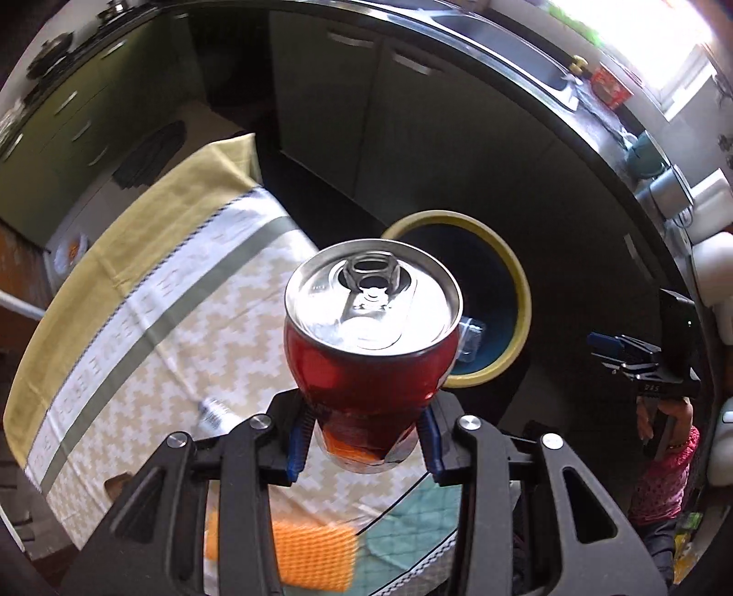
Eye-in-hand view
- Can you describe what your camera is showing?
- My black gripper is holding a red can with a silver top over a patterned tablecloth in a kitchen, with dark cabinets, a sink by a bright window, a round yellow-rimmed container below, and a person's hand holding a black device at the right.
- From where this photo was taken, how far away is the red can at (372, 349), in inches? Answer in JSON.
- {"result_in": 2.8}
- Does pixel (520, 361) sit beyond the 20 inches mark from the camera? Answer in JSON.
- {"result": true}
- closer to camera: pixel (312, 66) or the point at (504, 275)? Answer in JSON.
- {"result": "point at (504, 275)"}
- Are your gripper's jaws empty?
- No, they're holding something.
